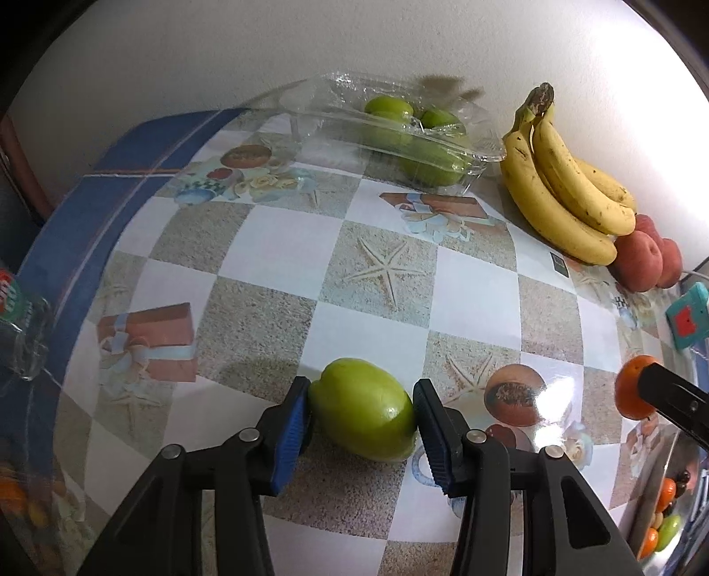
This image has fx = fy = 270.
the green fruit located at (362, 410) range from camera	0.096 meters
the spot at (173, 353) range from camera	0.134 meters
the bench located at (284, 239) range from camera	0.169 meters
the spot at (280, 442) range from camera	0.076 meters
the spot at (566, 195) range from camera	0.172 meters
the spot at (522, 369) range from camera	0.150 meters
